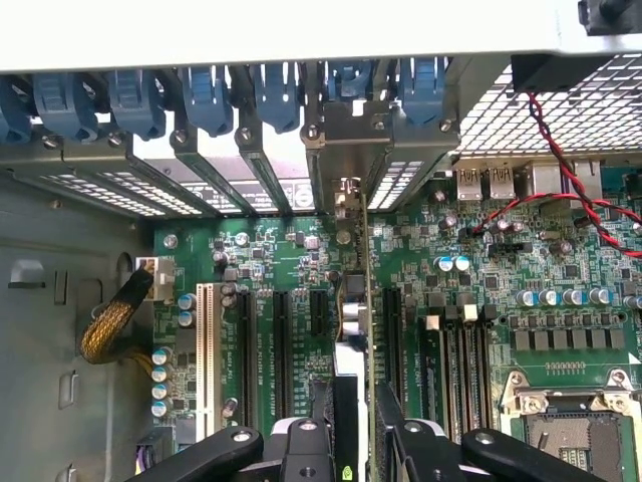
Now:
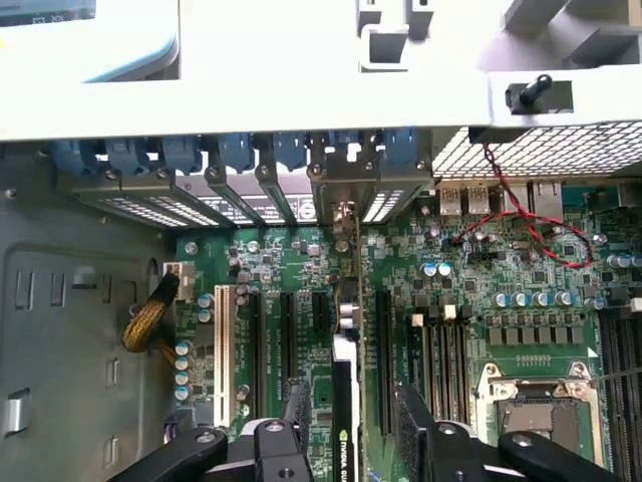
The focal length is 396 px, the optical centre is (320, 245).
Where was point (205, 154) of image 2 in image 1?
[170, 114]
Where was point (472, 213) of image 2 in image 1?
[495, 198]
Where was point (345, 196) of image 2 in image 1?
[349, 171]
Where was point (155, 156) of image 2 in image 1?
[107, 117]
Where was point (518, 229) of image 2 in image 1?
[545, 217]
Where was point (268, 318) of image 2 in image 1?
[259, 321]
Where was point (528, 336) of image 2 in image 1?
[559, 340]
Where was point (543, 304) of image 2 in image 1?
[576, 303]
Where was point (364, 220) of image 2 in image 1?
[370, 206]
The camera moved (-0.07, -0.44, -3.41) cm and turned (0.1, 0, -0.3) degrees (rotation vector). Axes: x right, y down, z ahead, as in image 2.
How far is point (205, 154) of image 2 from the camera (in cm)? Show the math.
Match in image 1: (170, 114)
Lens distortion: small
Corrected for the turn = (170, 114) rotated by (-0.1, 0, 0.3) degrees = (171, 114)
Disparity in y = 114 - 154 = -40 px
Pixels from centre = 114 - 245 = -131 px
Depth = (focal length * move down - pixels from centre * move ahead) / disparity = (396 * (-0.44) - (-131) * (-3.41)) / (-40) = (-174.24 - 446.71) / (-40) = -620.95 / (-40) = 15.5 cm
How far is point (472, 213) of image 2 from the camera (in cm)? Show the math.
Match in image 1: (495, 198)
Lens distortion: small
Corrected for the turn = (495, 198) rotated by (-0.1, 0, 0.3) degrees = (495, 200)
Disparity in x = 495 - 472 = 23 px
Pixels from centre = 495 - 320 = 175 px
Depth = (focal length * move right - pixels from centre * move ahead) / disparity = (396 * (-0.07) - 175 * (-3.41)) / 23 = (-27.72 - (-596.75)) / 23 = 569.03 / 23 = 24.7 cm
